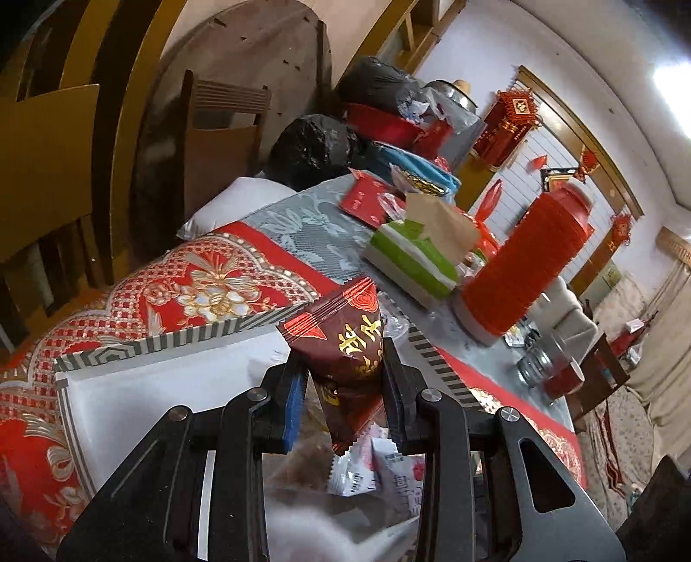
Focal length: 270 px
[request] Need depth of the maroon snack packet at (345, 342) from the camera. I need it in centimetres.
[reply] Estimated at 10.1 centimeters.
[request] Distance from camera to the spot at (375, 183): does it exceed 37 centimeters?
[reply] Yep
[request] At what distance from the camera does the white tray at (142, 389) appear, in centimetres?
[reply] 13.8 centimeters or so.
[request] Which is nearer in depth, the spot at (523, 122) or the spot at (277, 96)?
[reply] Closer: the spot at (277, 96)
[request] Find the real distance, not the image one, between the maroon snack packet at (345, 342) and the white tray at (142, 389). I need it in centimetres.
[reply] About 15.7 centimeters.
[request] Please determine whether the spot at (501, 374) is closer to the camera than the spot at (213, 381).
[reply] Nope
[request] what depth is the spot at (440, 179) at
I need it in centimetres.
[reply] Roughly 115.1 centimeters from the viewpoint.
